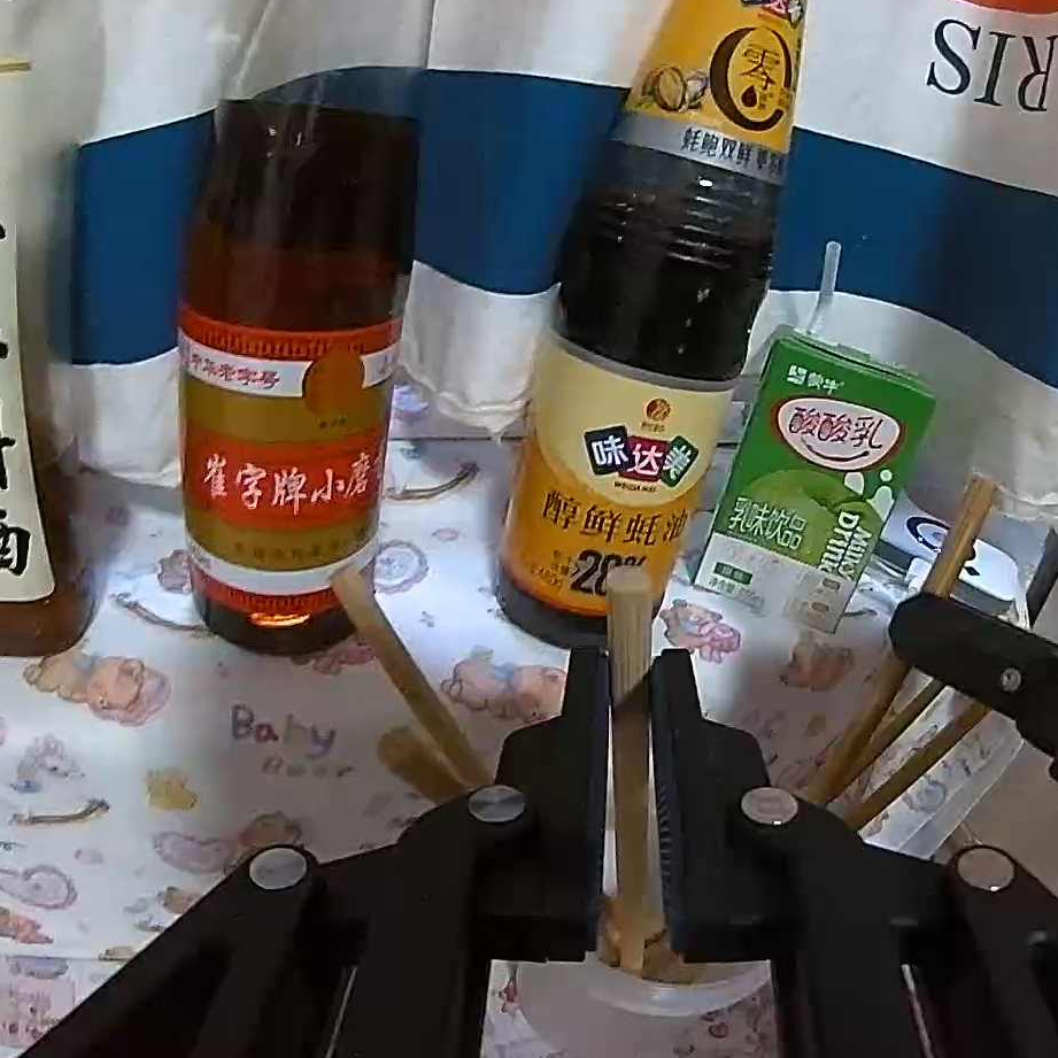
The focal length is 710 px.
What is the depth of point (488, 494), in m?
0.288
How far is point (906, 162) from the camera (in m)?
0.249
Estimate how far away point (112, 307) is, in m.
0.151
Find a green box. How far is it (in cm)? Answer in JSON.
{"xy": [838, 426], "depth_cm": 24.9}
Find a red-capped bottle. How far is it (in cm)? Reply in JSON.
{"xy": [301, 234], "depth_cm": 14.3}
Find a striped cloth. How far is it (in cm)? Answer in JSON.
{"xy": [1048, 47], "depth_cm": 19.0}
